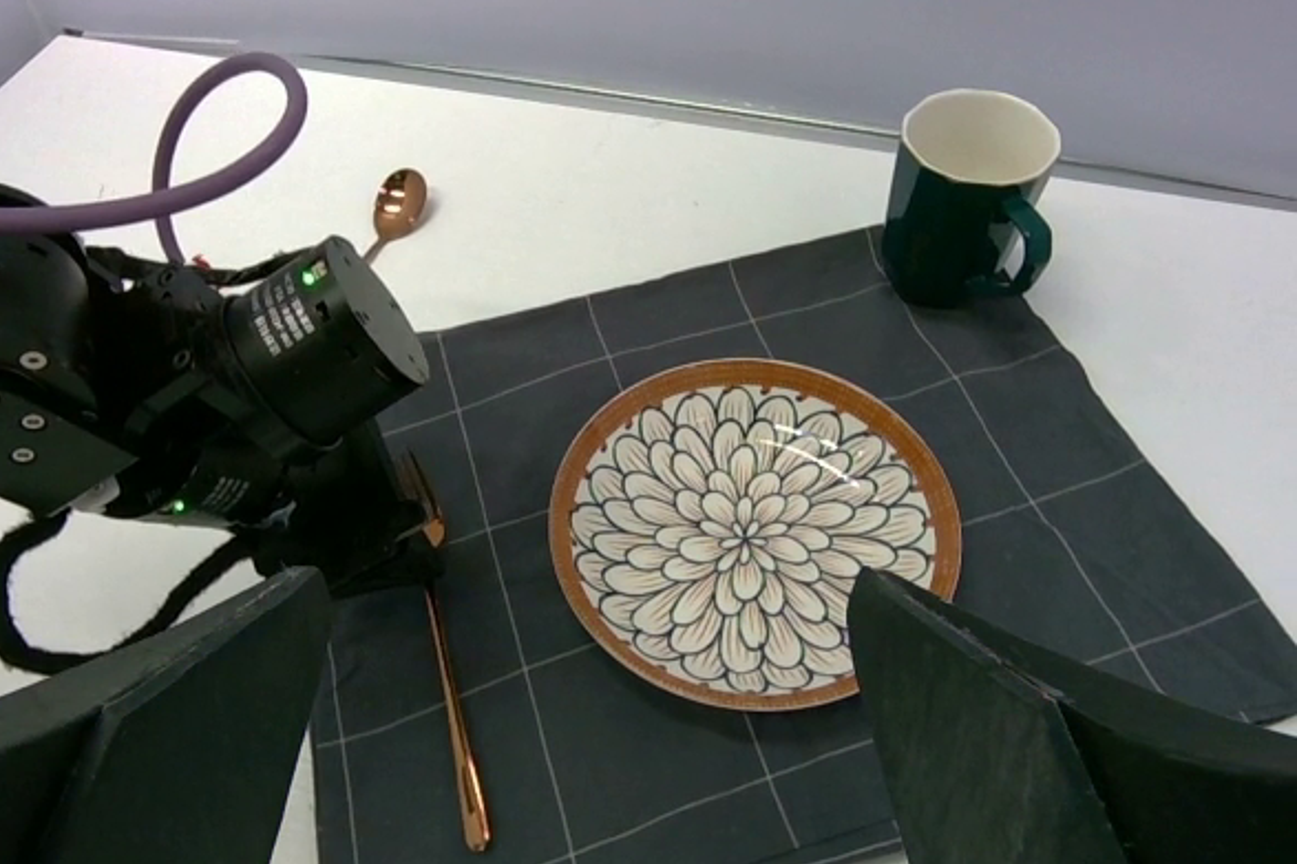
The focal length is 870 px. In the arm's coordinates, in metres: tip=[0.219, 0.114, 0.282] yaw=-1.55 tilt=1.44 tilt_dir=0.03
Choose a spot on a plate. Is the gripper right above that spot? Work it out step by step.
Plate: at (756, 527)
Where the gripper would land: (638, 860)
Gap right in the image ≈ 0.067 m
Gap up in the image ≈ 0.165 m
Image right, in the arm's axes = (cos(yaw), sin(yaw)) = (cos(-1.55), sin(-1.55)) = (0.021, -1.000)
Image up, in the arm's axes = (-sin(yaw), cos(yaw)) = (1.000, 0.021)
Move = gap right × image right + gap up × image up = 0.067 × (0.021, -1.000) + 0.165 × (1.000, 0.021) = (0.166, -0.064) m
New position = tip + move = (0.219, 0.114) + (0.166, -0.064) = (0.385, 0.050) m
Length of the move = √(0.166² + (-0.064)²) = 0.178 m
Lined up (within 0.02 m)? 0.178 ≥ 0.02, so no
